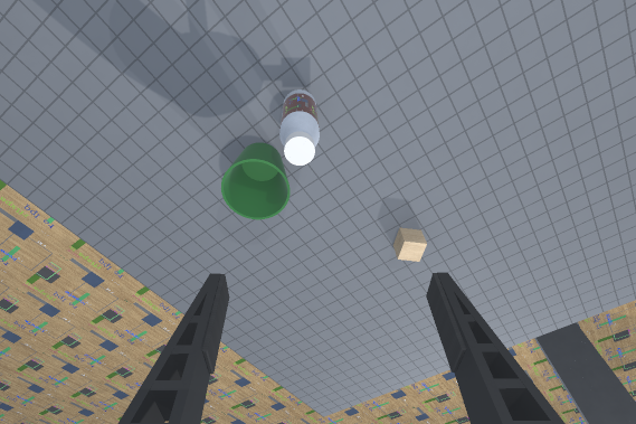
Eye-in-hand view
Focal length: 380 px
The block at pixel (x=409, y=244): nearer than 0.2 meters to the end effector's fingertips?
No.
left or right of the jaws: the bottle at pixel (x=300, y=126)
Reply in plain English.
Aligning the TCP with the bottle at pixel (x=300, y=126) requires a shift to the left.
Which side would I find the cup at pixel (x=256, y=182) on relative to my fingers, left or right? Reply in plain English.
Compared with the jaws, the cup at pixel (x=256, y=182) is off to the left.
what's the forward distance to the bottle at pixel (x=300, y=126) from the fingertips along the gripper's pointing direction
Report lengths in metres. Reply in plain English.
Along the tool axis, the bottle at pixel (x=300, y=126) sits beyond the tool tip by 0.251 meters.
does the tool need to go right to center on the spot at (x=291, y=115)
No.
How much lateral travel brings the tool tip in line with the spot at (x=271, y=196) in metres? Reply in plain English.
Measured sideways from the fingers, the position of the spot at (x=271, y=196) is 0.055 meters to the left.
